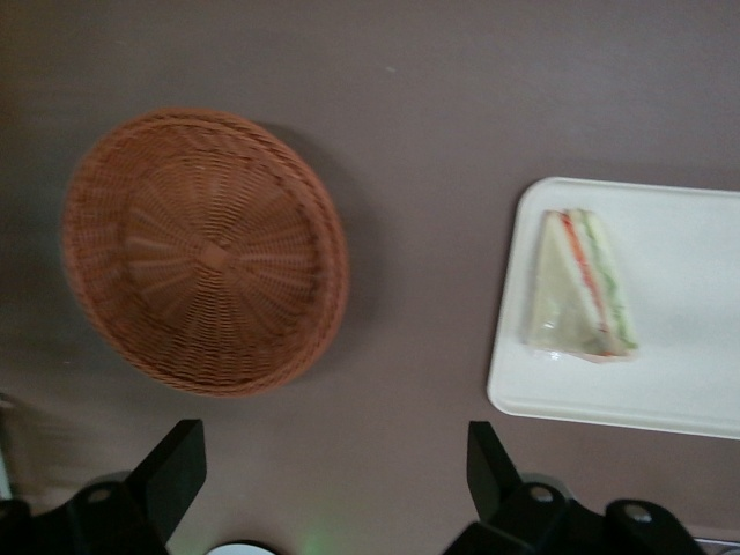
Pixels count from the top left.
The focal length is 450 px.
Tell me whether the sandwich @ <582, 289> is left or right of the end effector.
right
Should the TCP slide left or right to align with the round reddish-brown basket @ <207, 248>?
left
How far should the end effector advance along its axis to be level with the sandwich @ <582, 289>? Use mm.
300 millimeters
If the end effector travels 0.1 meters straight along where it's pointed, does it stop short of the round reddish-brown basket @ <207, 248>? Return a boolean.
true
